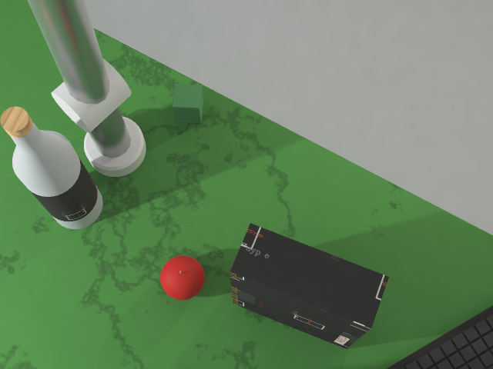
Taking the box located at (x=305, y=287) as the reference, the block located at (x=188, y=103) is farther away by 247 mm.
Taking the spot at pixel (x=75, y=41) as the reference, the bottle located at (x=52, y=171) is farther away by 130 mm.
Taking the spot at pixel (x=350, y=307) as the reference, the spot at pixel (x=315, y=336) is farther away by 189 mm.
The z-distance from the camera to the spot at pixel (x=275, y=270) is 794 mm.
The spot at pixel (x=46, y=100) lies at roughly 1096 mm from the camera.
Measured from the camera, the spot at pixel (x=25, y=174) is 838 mm away.
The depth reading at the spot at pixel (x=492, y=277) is 1003 mm.
